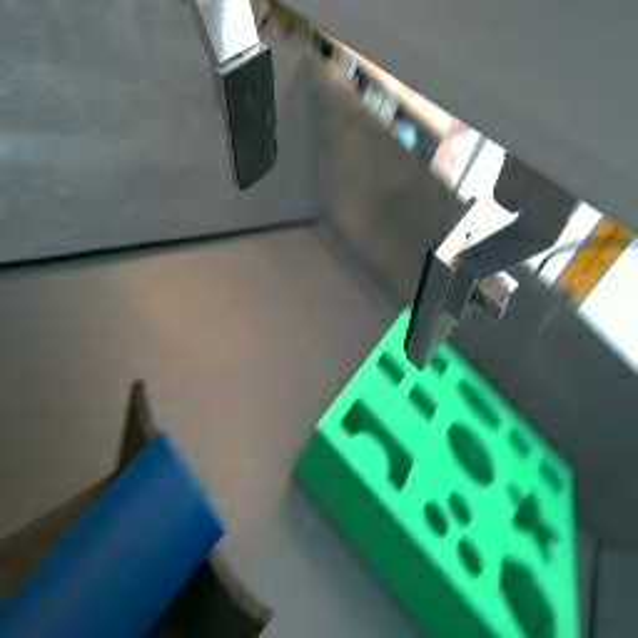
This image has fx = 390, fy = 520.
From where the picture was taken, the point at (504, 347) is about 19.9 inches away.
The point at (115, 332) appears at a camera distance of 12.9 inches.
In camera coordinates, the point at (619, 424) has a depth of 17.7 inches.
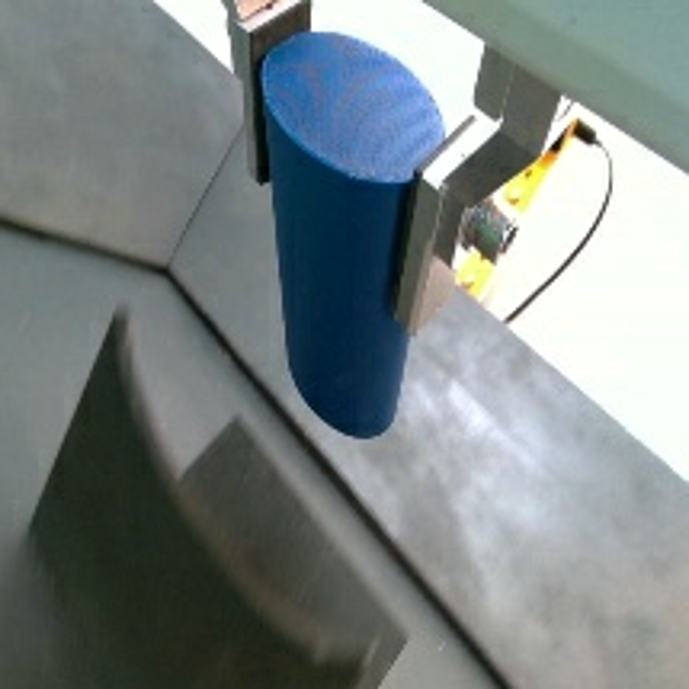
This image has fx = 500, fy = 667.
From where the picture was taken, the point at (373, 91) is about 5.0 inches away.
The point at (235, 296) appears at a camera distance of 17.8 inches.
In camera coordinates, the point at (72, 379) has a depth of 10.4 inches.
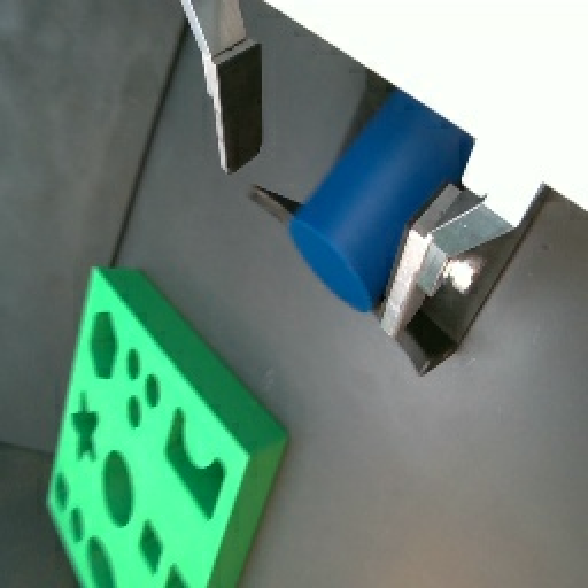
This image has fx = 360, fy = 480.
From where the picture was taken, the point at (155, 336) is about 12.1 inches away.
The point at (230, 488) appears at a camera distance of 9.9 inches.
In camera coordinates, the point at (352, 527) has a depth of 9.9 inches.
